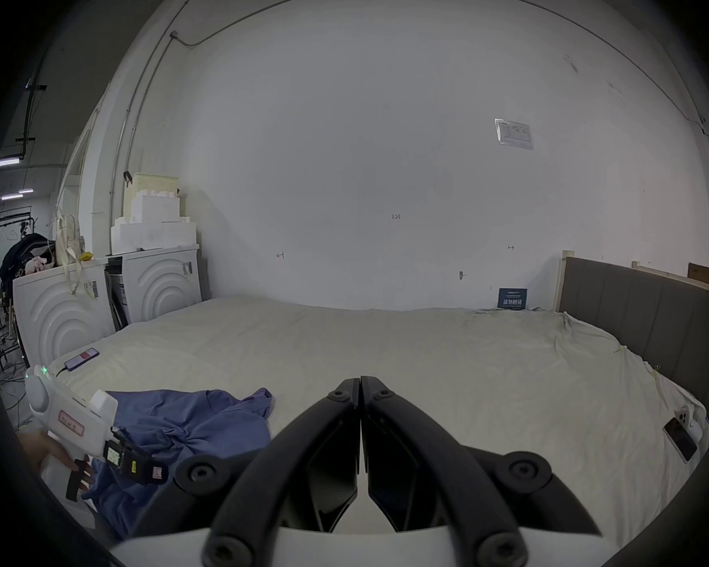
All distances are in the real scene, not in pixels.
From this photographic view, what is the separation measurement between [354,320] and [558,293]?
110.0cm

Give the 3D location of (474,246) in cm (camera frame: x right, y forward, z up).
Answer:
(60.1, 102.2, 18.4)

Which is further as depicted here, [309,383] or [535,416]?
[309,383]

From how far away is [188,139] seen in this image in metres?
1.26

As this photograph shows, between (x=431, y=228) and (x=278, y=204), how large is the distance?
0.85 meters

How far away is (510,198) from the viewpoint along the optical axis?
3.041 ft

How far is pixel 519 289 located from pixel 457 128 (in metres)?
0.91

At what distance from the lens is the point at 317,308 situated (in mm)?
1134

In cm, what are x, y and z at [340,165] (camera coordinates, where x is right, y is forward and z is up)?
(-7.6, 108.5, 61.7)

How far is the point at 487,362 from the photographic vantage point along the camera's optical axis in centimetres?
55.5

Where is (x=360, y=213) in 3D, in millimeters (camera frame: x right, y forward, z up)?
(27, 1115, 354)

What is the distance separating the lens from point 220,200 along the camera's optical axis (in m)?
1.29

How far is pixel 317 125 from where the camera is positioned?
1062mm

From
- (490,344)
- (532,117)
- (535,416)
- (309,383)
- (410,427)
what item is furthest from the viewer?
(532,117)

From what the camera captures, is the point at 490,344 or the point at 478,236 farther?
the point at 478,236

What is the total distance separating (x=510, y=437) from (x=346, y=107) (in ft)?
4.90

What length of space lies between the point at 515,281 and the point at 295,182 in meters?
1.31

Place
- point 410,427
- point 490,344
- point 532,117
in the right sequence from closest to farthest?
point 410,427 → point 490,344 → point 532,117

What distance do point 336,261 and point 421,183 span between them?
23.41 inches

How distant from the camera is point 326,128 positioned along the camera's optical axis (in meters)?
1.06

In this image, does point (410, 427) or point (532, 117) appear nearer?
point (410, 427)

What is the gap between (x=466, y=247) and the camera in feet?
3.39

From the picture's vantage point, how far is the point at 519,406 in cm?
36.2
